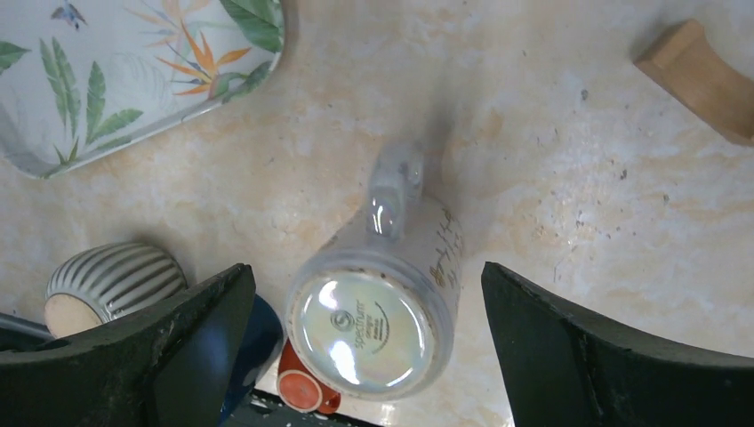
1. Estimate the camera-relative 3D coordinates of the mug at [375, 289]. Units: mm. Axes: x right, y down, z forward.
-1, 33, 172
